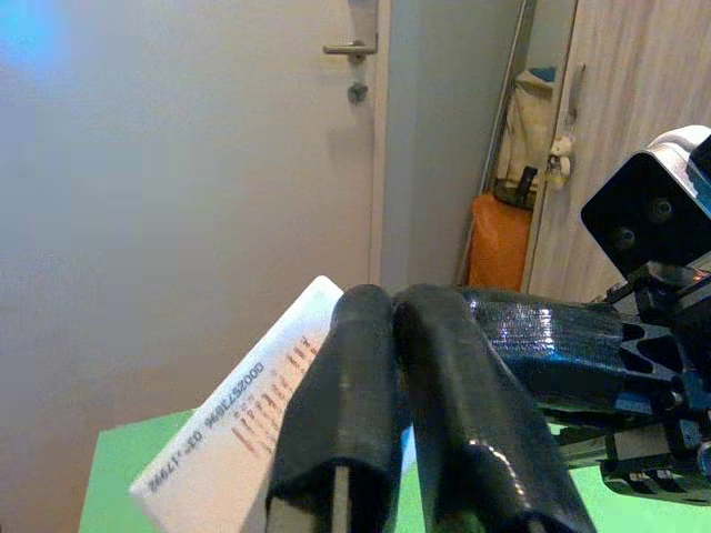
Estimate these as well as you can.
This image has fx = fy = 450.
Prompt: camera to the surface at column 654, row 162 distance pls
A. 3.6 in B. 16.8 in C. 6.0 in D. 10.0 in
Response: C.

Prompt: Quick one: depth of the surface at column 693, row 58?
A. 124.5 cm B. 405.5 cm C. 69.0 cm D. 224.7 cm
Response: C.

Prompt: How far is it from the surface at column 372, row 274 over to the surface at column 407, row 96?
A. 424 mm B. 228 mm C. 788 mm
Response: A.

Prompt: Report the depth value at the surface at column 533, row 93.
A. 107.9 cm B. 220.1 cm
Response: A.

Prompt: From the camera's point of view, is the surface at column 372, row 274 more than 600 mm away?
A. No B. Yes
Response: B.

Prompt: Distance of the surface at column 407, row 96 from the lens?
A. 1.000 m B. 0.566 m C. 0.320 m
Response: A.

